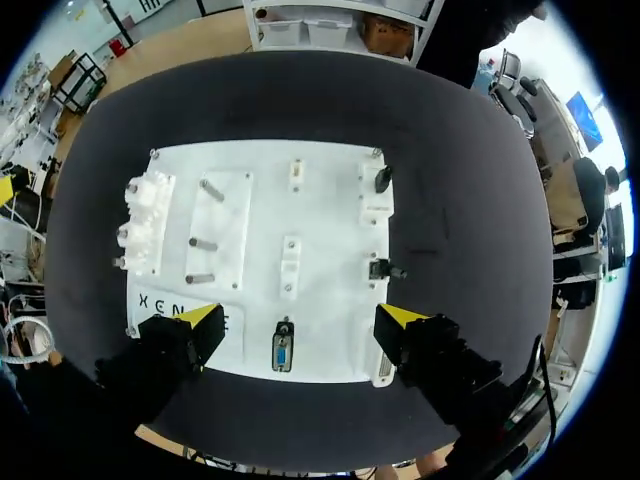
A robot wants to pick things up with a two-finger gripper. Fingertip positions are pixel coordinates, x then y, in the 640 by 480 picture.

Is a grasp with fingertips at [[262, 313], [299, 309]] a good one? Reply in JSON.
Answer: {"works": false, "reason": "slips"}

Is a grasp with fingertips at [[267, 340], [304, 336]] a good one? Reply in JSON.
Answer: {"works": true}

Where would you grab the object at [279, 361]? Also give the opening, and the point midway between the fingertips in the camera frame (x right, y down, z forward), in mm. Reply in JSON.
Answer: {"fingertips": [[264, 340], [307, 342]], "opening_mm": 38, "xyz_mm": [-20, 93, 166]}

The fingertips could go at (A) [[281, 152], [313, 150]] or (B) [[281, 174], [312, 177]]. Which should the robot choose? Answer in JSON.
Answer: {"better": "B", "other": "misses"}

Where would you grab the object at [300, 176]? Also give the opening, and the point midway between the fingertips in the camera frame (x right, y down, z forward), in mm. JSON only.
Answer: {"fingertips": [[279, 175], [313, 176]], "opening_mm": 34, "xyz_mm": [-12, -58, 207]}

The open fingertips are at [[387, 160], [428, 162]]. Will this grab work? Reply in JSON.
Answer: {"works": false, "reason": "misses"}

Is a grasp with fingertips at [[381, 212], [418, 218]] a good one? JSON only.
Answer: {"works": false, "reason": "slips"}

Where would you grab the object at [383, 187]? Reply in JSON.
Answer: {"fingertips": [[352, 187], [401, 190]]}

